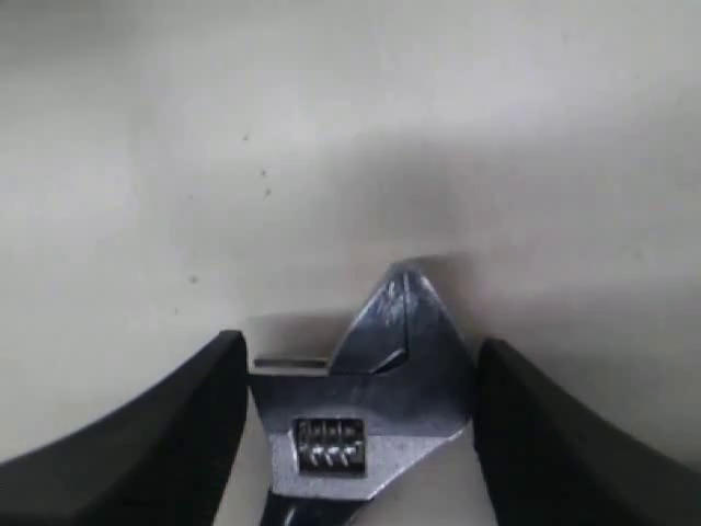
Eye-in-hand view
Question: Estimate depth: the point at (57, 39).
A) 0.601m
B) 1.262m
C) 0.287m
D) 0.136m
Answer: D

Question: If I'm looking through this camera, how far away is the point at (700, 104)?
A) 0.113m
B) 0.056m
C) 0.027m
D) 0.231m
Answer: A

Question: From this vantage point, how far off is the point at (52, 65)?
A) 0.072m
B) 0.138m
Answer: B

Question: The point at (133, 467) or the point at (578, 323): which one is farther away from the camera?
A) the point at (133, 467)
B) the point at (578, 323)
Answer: B

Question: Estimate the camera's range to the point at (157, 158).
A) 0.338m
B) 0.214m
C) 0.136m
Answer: C

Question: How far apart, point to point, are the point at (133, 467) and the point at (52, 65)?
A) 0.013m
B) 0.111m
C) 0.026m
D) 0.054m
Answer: B

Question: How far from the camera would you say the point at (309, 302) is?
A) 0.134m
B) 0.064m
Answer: A

